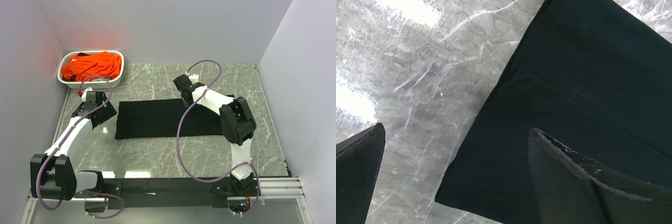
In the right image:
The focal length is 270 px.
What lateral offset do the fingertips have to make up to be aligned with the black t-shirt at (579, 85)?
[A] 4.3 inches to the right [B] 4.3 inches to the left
A

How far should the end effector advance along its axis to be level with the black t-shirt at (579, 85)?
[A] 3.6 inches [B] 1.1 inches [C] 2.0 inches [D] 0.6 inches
A

